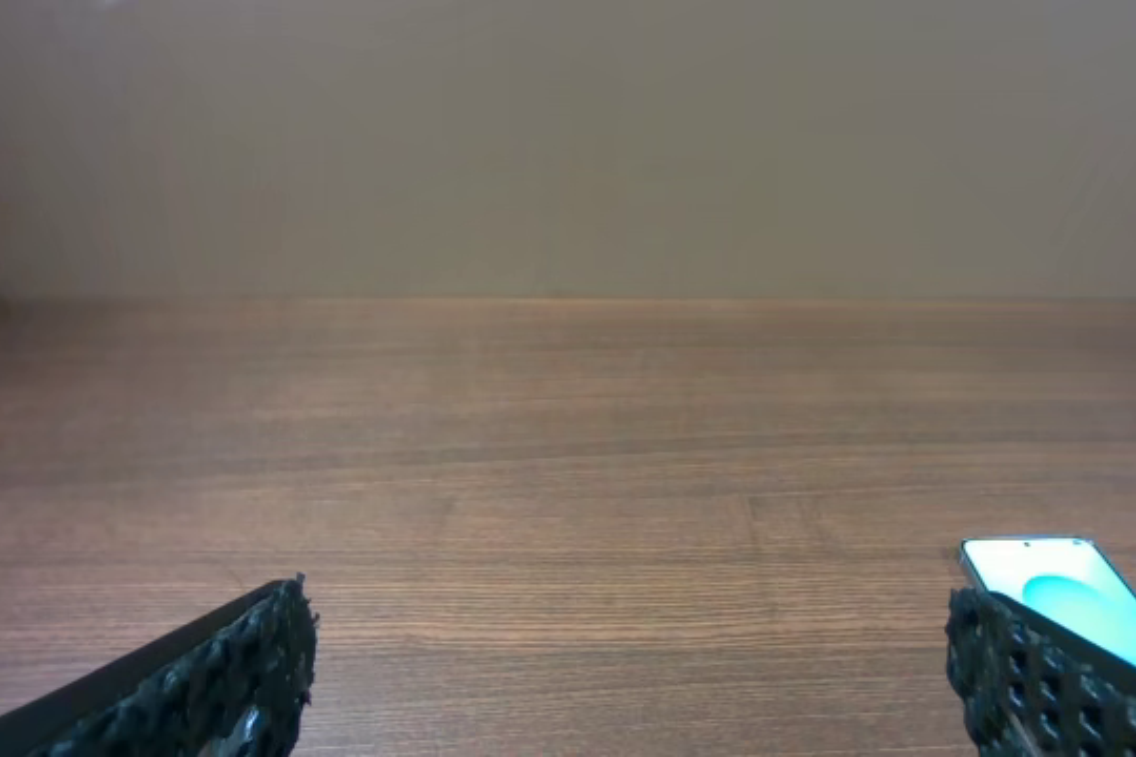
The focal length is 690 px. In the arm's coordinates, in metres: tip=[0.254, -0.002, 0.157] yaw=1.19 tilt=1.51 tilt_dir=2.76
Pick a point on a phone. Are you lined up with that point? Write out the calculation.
Phone: pixel (1052, 570)
Spot straight below the gripper: below the picture
Offset right in the picture ≈ 0.201 m
Offset up in the picture ≈ 0.175 m
Picture right, in the arm's axes = (cos(yaw), sin(yaw)) = (cos(1.19), sin(1.19)) = (0.372, 0.928)
Picture up, in the arm's axes = (-sin(yaw), cos(yaw)) = (-0.928, 0.372)
Move = offset right × picture right + offset up × picture up = 0.201 × (0.372, 0.928) + 0.175 × (-0.928, 0.372) = (-0.088, 0.252) m
Goal = tip + move = (0.254, -0.002) + (-0.088, 0.252) = (0.166, 0.250) m
Distance to move = √((-0.088)² + 0.252²) = 0.267 m
Lined up (within 0.02 m)? 0.267 ≥ 0.02, so no
